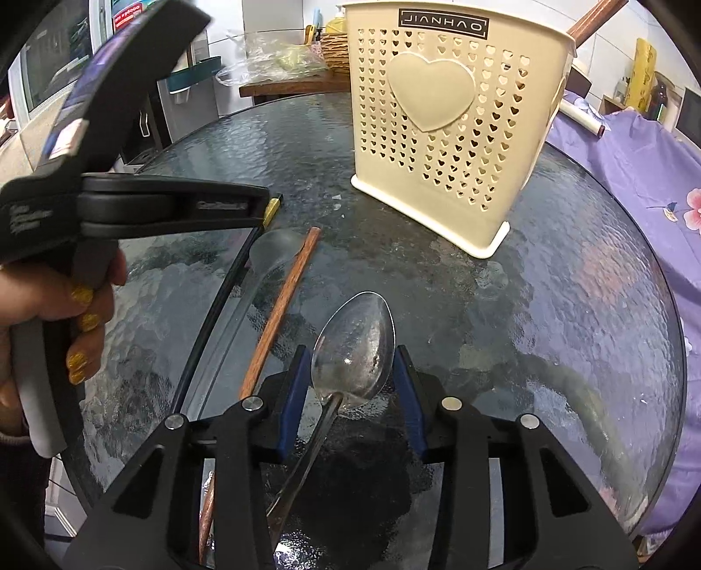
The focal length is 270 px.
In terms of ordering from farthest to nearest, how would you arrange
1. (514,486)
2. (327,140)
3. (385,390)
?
(327,140) > (385,390) > (514,486)

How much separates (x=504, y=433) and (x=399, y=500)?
0.061 metres

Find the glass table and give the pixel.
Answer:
(570, 307)

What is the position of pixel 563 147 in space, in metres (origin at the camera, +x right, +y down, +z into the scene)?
(0.518, -0.328, 0.439)

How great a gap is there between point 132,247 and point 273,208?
14.2 centimetres

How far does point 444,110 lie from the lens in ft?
0.400

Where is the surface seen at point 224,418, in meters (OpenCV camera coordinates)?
(-0.037, 0.040, 0.066)

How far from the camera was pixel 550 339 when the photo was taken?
0.443 feet

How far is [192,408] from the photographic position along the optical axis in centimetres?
11.1

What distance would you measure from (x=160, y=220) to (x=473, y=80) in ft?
0.500

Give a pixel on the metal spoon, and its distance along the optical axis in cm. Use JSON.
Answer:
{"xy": [355, 347], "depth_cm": 11.1}

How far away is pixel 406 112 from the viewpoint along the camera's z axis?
0.458 ft

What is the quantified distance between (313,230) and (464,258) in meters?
0.106

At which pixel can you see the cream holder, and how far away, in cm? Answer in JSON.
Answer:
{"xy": [443, 145], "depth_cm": 14.1}

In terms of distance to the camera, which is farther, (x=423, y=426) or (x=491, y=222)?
(x=491, y=222)

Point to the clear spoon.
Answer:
(274, 254)

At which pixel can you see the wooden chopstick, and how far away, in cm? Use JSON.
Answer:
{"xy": [279, 309], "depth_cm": 14.4}

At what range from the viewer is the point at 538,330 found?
0.139 m

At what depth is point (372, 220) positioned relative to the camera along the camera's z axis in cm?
19.7

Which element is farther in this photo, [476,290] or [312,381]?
[476,290]

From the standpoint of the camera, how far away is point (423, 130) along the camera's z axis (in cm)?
14.1

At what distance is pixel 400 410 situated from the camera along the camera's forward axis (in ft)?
0.379
